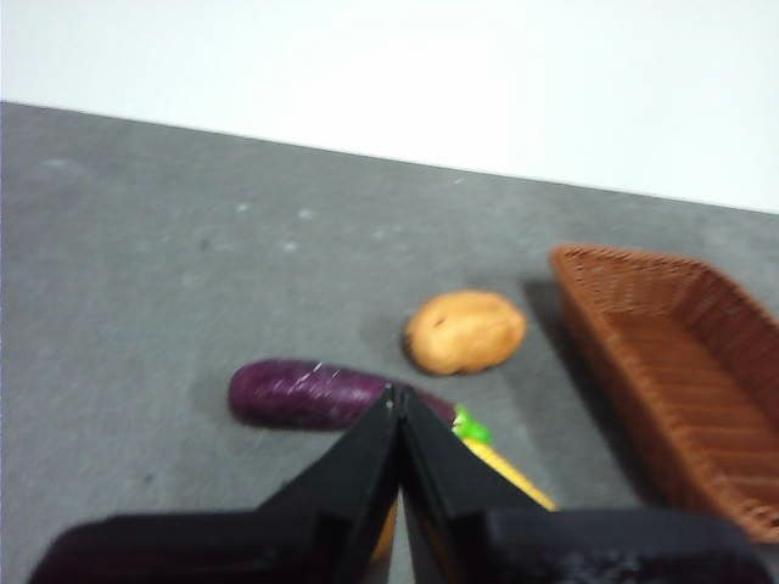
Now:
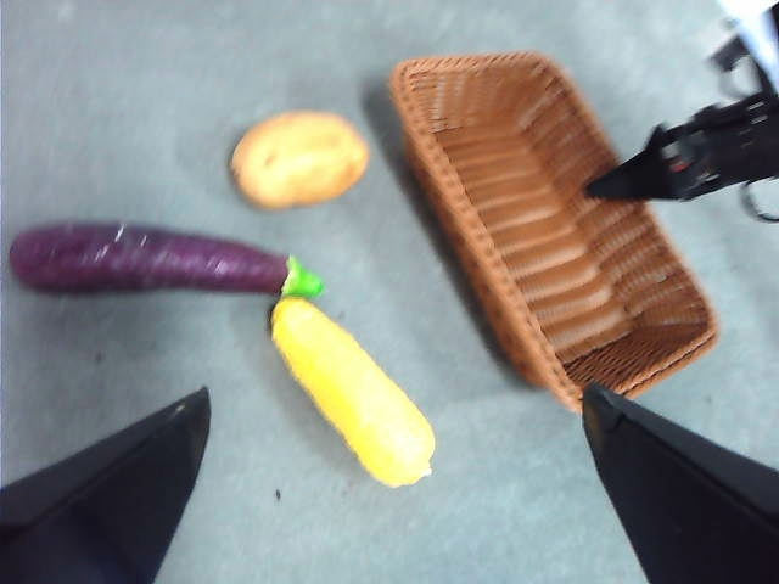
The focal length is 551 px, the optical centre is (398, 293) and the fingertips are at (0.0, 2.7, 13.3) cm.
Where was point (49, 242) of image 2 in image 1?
[262, 369]
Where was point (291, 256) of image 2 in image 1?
[459, 403]
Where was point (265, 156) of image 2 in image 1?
[435, 319]
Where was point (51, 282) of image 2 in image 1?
[259, 409]
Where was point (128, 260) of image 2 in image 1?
[323, 387]
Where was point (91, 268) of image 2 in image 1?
[294, 392]
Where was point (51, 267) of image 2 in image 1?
[262, 390]
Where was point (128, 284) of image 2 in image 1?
[317, 416]
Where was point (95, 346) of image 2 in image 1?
[282, 474]
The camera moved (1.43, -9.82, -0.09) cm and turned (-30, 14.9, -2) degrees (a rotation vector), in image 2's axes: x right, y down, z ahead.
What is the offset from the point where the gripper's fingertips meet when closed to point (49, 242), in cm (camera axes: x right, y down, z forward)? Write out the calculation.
Same point in image 1: (262, 369)
Lens distortion: small
Corrected for the turn = (262, 369) rotated by (30, -14.9, 2) degrees = (77, 49)
Shift in y = 49 − 242 = -193 px
Pixels from centre = 49 − 293 = -244 px
Depth = (focal length × move down − pixels from centre × move ahead) / shift = (551 × (-9.82) − (-244) × (-0.09)) / (-193) = (-5410.82 − 21.96) / (-193) = -5432.78 / (-193) = 28.1 cm
Right of the camera = (x − centre x) × depth / focal length = (49 − 398) × 28.1 / 551 = -17.8 cm
Down from the camera = (y − centre y) × depth / focal length = (242 − 293) × 28.1 / 551 = -2.6 cm
From the fingertips = (right, down, depth) − fingertips = (-17.8, -2.6, 28.1) − (0.0, 2.7, 13.3) = (-17.8, -5.3, 14.8) cm
Between the fingers? no
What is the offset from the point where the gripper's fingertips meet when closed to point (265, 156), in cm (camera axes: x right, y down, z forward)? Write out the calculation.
Same point in image 1: (435, 319)
Lens distortion: small
Corrected for the turn = (435, 319) rotated by (30, -14.9, 2) degrees = (287, 3)
Shift in y = 3 − 156 = -153 px
Pixels from centre = 3 − 293 = -290 px
Depth = (focal length × move down − pixels from centre × move ahead) / shift = (551 × (-9.82) − (-290) × (-0.09)) / (-153) = (-5410.82 − 26.1) / (-153) = -5436.92 / (-153) = 35.5 cm
Right of the camera = (x − centre x) × depth / focal length = (265 − 398) × 35.5 / 551 = -8.6 cm
Down from the camera = (y − centre y) × depth / focal length = (156 − 293) × 35.5 / 551 = -8.8 cm
From the fingertips = (right, down, depth) − fingertips = (-8.6, -8.8, 35.5) − (0.0, 2.7, 13.3) = (-8.6, -11.5, 22.2) cm
Between the fingers? no
